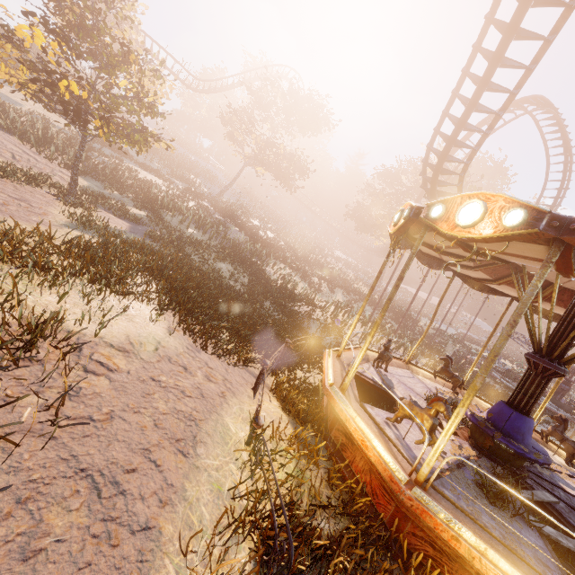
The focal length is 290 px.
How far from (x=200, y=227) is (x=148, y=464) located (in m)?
18.0

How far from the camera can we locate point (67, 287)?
200 inches

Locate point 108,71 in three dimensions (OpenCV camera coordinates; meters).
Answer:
(-5.91, -7.12, 9.48)

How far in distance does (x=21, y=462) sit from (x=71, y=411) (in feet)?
2.18

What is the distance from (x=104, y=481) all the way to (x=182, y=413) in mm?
1334

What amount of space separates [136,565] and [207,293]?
6.91 meters

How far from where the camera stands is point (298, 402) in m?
7.06

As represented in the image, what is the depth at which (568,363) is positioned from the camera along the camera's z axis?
5512 mm

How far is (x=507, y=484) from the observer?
189 inches

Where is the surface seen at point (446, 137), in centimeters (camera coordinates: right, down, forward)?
(760, -717, 1378)

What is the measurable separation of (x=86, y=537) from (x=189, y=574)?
90 centimetres

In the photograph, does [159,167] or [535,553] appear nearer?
[535,553]

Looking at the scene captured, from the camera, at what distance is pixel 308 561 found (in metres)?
3.41

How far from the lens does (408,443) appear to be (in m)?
4.83

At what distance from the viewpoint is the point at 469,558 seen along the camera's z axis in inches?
121

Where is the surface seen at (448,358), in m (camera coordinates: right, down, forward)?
(4.97, 2.17, 8.85)

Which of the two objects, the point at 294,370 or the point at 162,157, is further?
the point at 162,157

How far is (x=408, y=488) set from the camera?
3580 mm

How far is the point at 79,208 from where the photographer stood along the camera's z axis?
36.6 feet

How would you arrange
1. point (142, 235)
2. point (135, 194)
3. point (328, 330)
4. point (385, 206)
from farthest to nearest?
1. point (385, 206)
2. point (135, 194)
3. point (328, 330)
4. point (142, 235)

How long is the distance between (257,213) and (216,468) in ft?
135

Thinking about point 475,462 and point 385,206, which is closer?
point 475,462

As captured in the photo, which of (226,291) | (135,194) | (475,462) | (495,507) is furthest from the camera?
(135,194)
